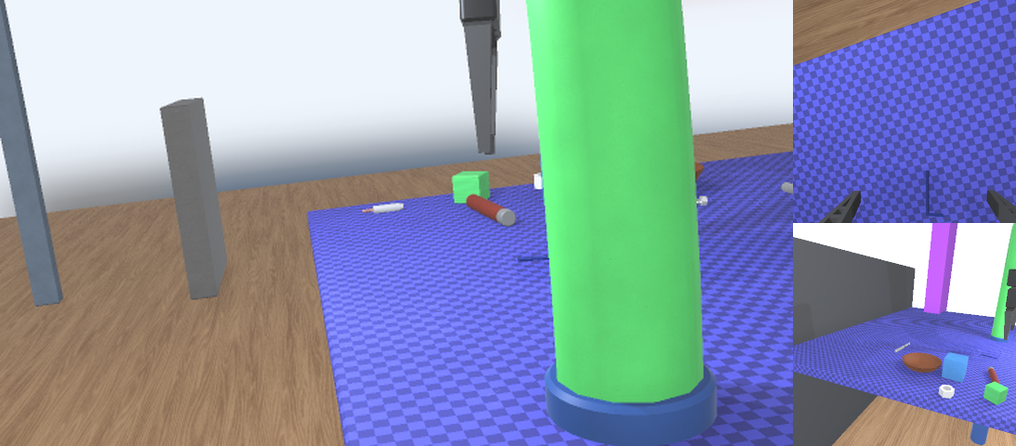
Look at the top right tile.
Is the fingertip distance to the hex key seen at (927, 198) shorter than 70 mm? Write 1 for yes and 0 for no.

0

